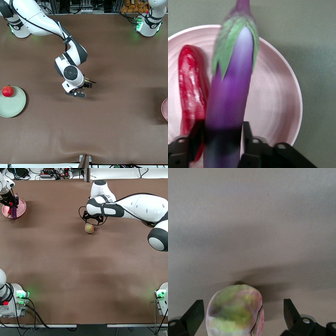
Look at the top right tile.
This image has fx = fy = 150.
What is the distance that the fingertips are from the purple eggplant at (230, 89)?
A: 4.6 centimetres
B: 7.2 centimetres
B
What is the distance that the fingertips are from the pink plate at (275, 101)?
A: 7.5 centimetres
B: 3.8 centimetres
C: 5.3 centimetres
A
What is the distance that the fingertips are from the red chili pepper at (191, 97)?
A: 5.5 centimetres
B: 9.4 centimetres
C: 27.3 centimetres
D: 16.0 centimetres
A
